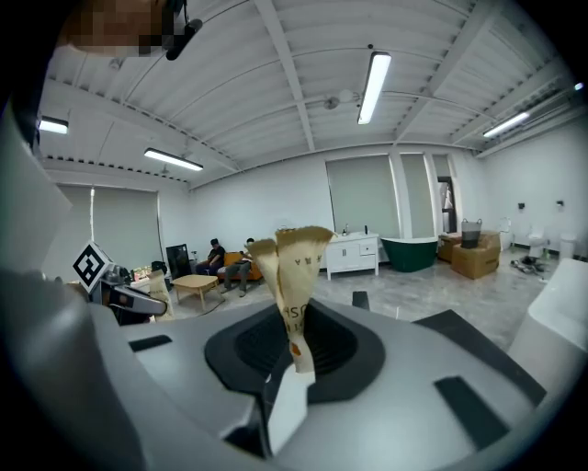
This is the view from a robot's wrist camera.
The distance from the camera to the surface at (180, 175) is two hundred ninety-eight centimetres.
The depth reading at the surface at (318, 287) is two hundred thirty-five centimetres.
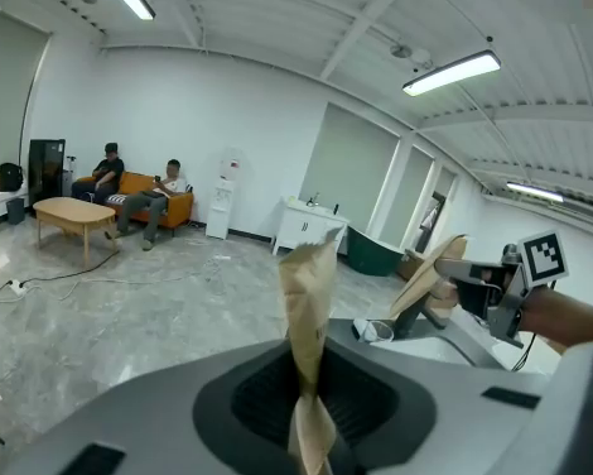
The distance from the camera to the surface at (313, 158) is two hundred ninety-nine centimetres.
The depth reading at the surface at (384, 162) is three hundred twenty-three centimetres.
